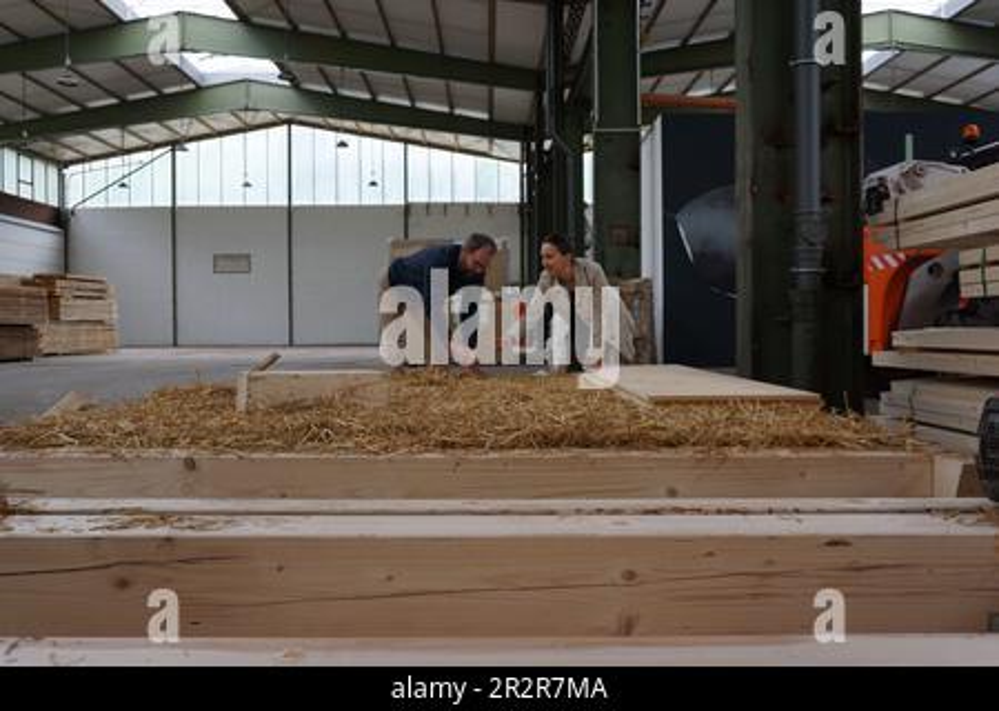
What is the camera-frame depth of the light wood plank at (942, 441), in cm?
324.2
